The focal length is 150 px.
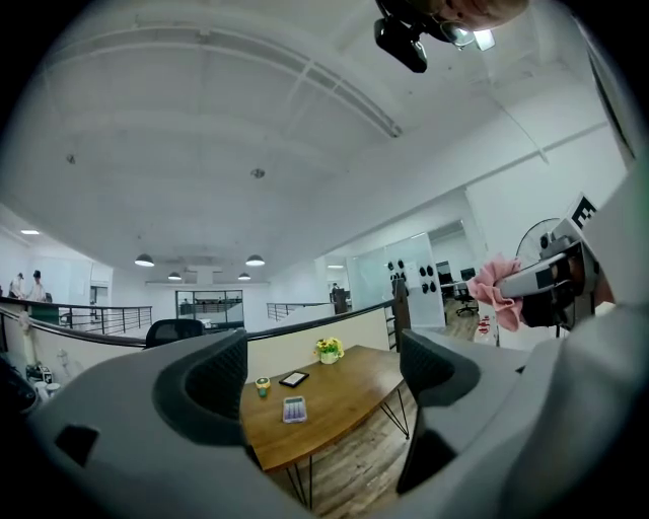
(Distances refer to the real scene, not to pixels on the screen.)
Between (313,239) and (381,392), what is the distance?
133.20 inches

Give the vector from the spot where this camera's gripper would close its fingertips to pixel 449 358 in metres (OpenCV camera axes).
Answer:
(0.050, -0.005, -0.056)

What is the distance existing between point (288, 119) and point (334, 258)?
3.87 m

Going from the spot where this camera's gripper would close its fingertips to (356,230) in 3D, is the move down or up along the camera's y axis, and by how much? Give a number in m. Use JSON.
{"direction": "up", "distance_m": 0.531}

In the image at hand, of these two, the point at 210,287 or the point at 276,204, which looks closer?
the point at 276,204

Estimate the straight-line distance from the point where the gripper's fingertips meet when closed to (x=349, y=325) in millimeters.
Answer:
1281

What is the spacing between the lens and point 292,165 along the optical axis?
2595 millimetres

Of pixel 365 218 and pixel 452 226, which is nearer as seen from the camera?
pixel 365 218

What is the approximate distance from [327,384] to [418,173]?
2552mm

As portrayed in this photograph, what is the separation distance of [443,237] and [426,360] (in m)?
5.04

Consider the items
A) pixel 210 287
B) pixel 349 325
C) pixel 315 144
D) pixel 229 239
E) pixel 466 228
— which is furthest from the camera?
pixel 210 287

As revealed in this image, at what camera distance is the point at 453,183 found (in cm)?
149.7

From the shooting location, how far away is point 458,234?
11.535ft

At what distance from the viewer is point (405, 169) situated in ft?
6.54

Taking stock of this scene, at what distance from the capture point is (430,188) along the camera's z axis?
1.73m

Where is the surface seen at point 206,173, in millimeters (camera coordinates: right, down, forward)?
(-2351, -1594, 2243)

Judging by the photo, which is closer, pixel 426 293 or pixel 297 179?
pixel 297 179

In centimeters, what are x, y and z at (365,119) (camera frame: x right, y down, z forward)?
(50.1, -192.0, 166.8)

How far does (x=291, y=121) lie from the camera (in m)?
1.80

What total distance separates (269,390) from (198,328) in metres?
0.49

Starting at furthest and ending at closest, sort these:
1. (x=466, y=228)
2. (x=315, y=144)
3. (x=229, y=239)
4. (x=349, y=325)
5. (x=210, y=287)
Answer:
(x=210, y=287)
(x=229, y=239)
(x=466, y=228)
(x=315, y=144)
(x=349, y=325)

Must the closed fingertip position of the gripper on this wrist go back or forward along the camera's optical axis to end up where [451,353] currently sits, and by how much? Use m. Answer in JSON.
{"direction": "back", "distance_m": 0.053}

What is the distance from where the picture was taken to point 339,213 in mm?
3042

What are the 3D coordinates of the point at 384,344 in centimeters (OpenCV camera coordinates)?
(60.0, 94.8, 147.6)

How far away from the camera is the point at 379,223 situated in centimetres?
234.6

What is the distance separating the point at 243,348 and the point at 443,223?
14.238 feet

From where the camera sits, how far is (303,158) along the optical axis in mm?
2475
